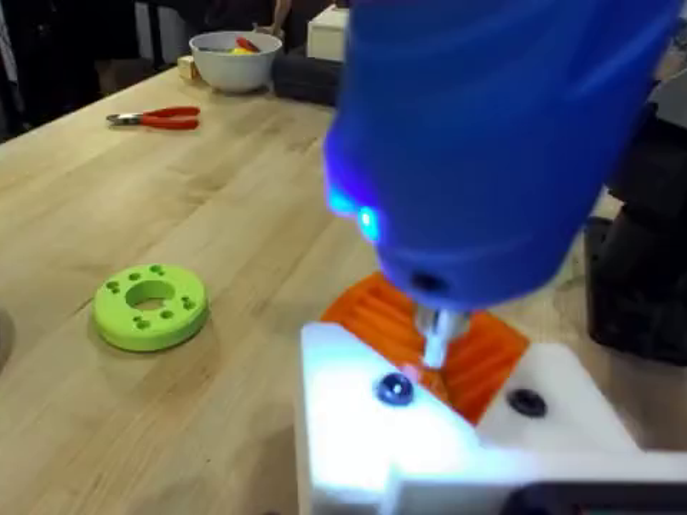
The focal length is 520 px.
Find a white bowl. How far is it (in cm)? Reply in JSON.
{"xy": [238, 73], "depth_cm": 82.8}
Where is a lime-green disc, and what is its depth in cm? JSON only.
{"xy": [142, 328], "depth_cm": 38.9}
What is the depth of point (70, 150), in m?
0.673
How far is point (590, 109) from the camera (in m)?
0.066
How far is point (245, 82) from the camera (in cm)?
84.4
